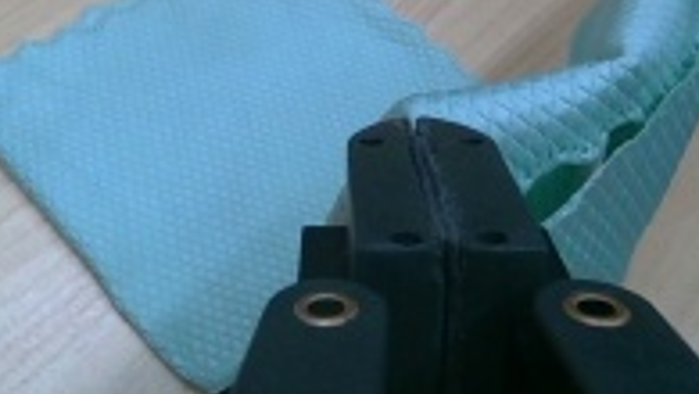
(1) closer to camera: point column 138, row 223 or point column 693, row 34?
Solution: point column 693, row 34
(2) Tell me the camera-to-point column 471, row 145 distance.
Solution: 3.8 inches
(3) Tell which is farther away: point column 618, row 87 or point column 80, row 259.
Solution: point column 80, row 259
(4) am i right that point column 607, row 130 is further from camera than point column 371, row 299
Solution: yes
